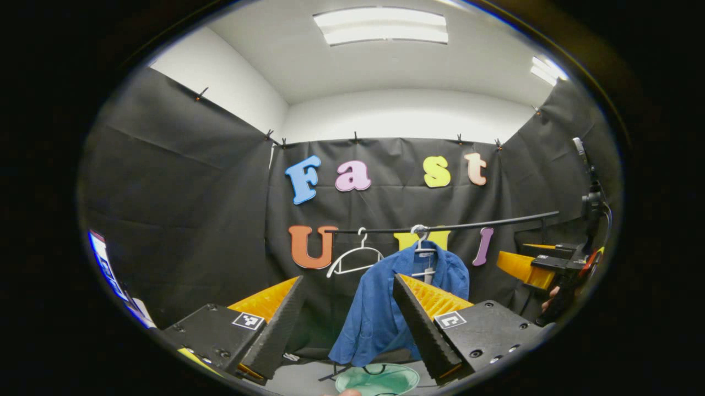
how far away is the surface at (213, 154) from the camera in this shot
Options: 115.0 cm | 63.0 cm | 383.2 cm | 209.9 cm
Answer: 63.0 cm
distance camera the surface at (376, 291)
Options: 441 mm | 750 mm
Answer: 441 mm
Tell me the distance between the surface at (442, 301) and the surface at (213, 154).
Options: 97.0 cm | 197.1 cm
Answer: 97.0 cm
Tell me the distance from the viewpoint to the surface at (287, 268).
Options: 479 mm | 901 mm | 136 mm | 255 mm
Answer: 901 mm
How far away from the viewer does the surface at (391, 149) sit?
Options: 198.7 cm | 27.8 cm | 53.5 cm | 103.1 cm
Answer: 103.1 cm
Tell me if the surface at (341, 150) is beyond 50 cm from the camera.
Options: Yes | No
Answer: Yes
